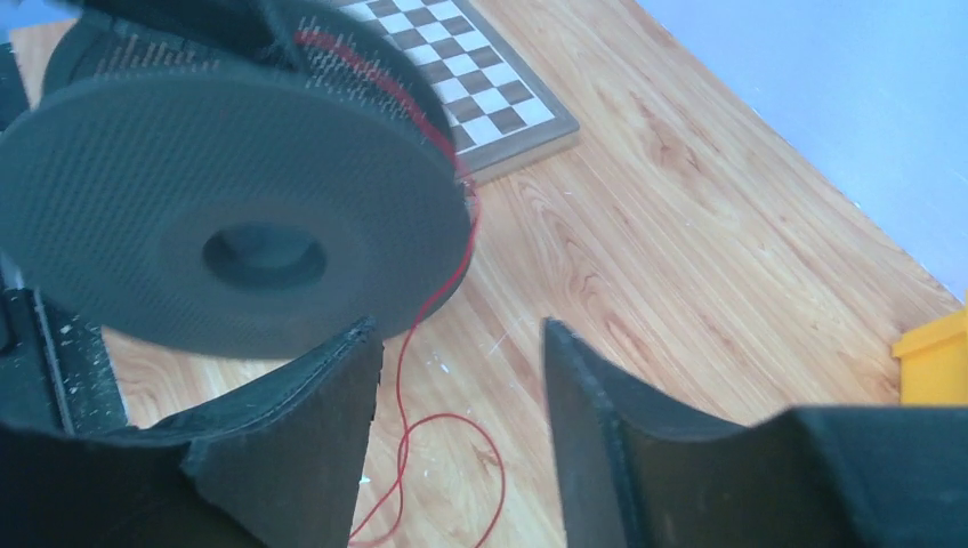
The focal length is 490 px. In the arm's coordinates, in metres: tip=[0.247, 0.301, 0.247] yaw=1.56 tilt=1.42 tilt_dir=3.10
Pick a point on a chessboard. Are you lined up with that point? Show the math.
Chessboard: pixel (513, 122)
Going straight down, the gripper lands at: (423, 465)
Gap right in the picture: about 0.071 m
Gap up in the picture: about 0.321 m
Picture right, in the arm's axes = (cos(yaw), sin(yaw)) = (cos(1.56), sin(1.56)) = (0.011, 1.000)
Picture up, in the arm's axes = (-sin(yaw), cos(yaw)) = (-1.000, 0.011)
Move = gap right * picture right + gap up * picture up = 0.071 * (0.011, 1.000) + 0.321 * (-1.000, 0.011) = (-0.320, 0.075) m
New position = tip + move = (0.247, 0.301) + (-0.320, 0.075) = (-0.073, 0.376) m
Length of the move = sqrt((-0.320)^2 + 0.075^2) = 0.329 m
Lined up (within 0.02 m)? 0.329 >= 0.02, so no
